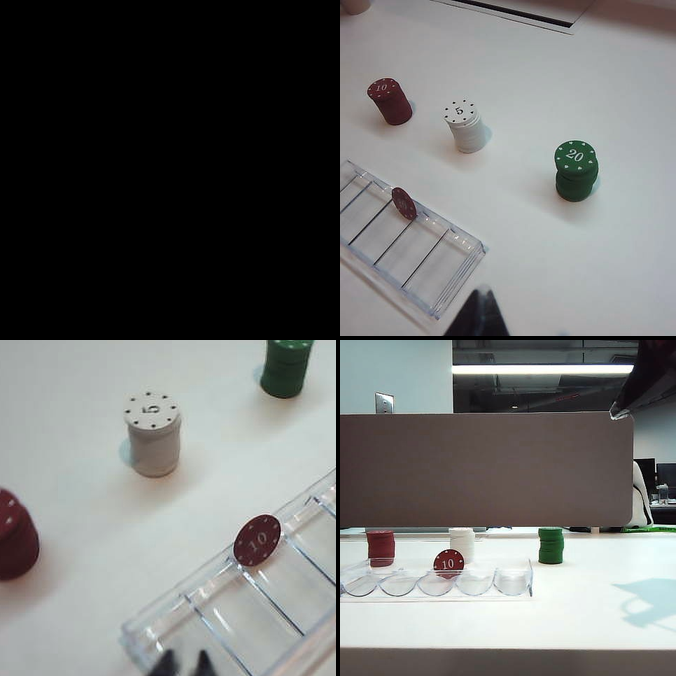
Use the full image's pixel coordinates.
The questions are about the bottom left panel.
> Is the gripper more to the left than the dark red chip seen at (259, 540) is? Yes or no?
Yes
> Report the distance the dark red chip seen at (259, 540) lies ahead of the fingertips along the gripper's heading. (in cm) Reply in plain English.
Moving straight along its axis, the tool tip reaches the level of the dark red chip seen at (259, 540) after 18.7 centimeters.
